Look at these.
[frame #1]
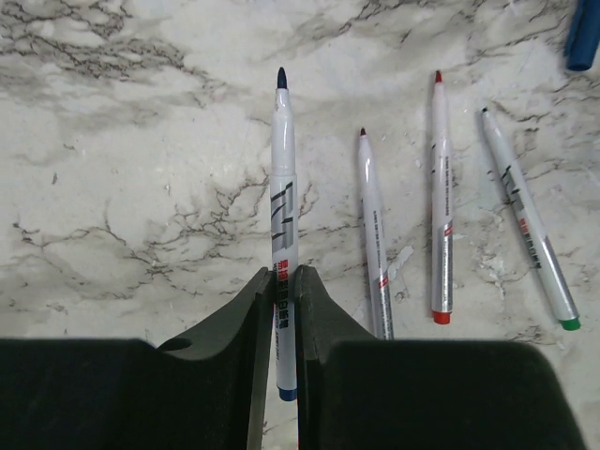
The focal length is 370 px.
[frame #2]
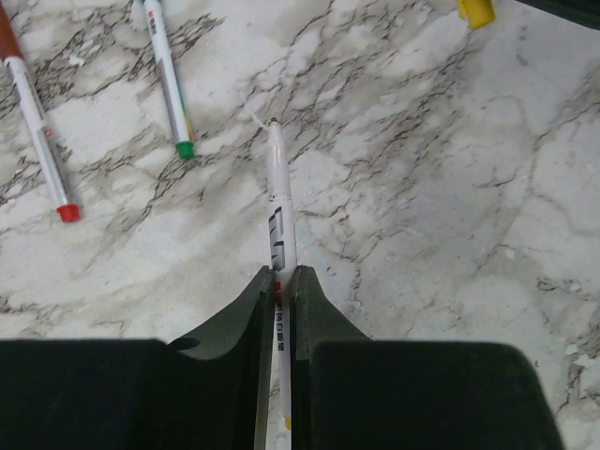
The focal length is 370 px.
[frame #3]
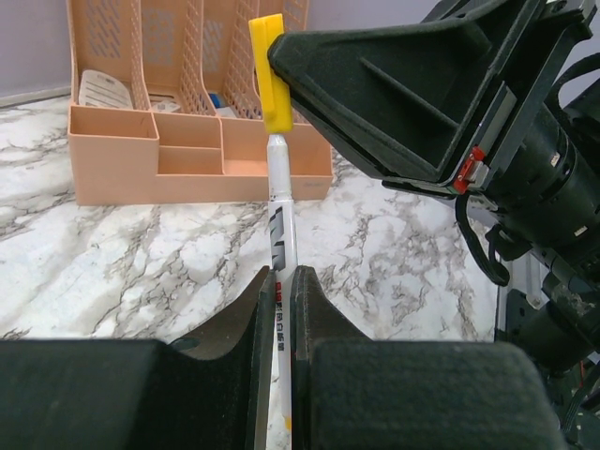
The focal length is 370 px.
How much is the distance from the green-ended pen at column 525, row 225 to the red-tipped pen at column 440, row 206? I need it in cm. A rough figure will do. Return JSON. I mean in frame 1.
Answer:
{"result_cm": 5}
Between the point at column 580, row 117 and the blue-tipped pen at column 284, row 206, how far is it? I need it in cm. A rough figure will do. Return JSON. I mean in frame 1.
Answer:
{"result_cm": 17}
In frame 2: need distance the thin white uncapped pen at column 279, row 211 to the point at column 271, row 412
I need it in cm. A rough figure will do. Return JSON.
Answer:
{"result_cm": 8}
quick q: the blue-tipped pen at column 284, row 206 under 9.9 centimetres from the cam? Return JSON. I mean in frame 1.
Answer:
{"result": false}
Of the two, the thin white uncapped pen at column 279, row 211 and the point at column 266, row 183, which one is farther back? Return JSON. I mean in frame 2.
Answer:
{"result": "point at column 266, row 183"}
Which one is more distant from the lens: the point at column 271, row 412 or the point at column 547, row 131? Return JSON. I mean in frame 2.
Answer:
{"result": "point at column 547, row 131"}
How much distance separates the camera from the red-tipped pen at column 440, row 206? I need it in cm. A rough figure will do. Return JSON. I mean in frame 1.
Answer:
{"result_cm": 19}
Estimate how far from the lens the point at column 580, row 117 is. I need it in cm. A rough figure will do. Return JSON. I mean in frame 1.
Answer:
{"result_cm": 20}
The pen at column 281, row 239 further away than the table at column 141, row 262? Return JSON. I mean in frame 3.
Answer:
{"result": false}
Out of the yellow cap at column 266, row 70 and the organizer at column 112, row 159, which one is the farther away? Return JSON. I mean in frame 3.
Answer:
{"result": "organizer"}
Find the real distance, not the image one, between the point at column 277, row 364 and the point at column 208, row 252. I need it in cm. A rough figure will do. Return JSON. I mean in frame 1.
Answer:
{"result_cm": 8}
